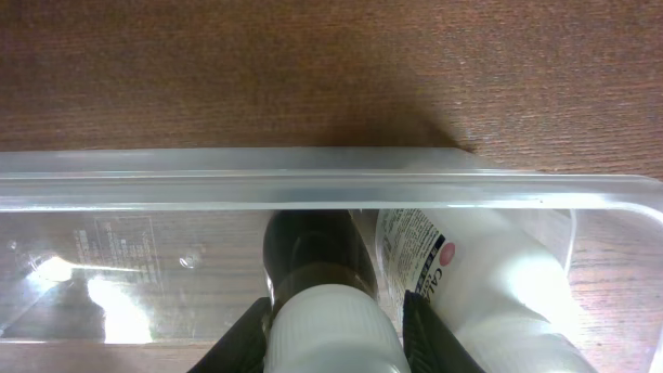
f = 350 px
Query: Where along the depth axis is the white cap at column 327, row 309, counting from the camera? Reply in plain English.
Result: The estimated depth of the white cap at column 327, row 309 from the camera is 7.5 cm.
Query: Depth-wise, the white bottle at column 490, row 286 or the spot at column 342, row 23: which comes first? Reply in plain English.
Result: Checking the white bottle at column 490, row 286 against the spot at column 342, row 23, the one with less depth is the white bottle at column 490, row 286.
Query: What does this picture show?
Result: A dark gripper is reaching into a clear plastic bin on a brown wood-grain surface, around the white top of a dark container, with a white labelled bottle beside it.
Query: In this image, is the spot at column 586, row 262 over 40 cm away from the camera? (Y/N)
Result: N
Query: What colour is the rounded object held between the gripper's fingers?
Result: It is white.
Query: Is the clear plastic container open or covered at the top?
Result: Open at the top
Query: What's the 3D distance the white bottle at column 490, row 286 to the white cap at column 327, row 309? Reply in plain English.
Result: The white bottle at column 490, row 286 and the white cap at column 327, row 309 sit about 3.8 cm from each other.
